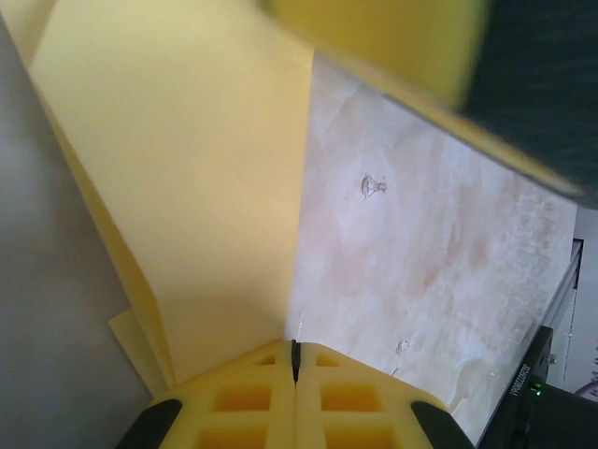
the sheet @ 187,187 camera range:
69 mm
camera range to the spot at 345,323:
115 mm
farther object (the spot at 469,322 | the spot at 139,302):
the spot at 469,322
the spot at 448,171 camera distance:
154 mm
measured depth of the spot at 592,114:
41 mm
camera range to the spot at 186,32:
64 mm
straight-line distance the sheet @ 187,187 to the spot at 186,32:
27 mm
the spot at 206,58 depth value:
68 mm
